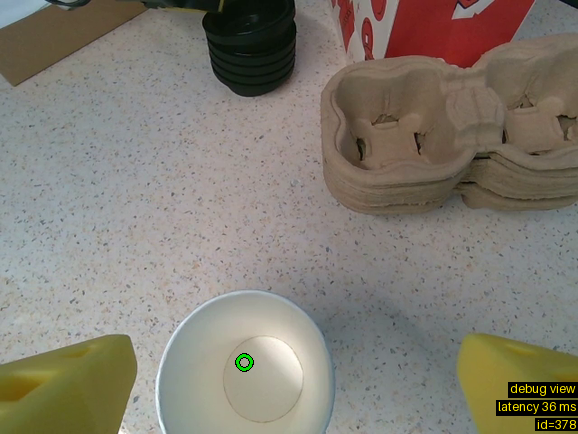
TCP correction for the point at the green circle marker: left: 4 cm, down: 15 cm
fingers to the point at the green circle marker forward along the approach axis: 13 cm
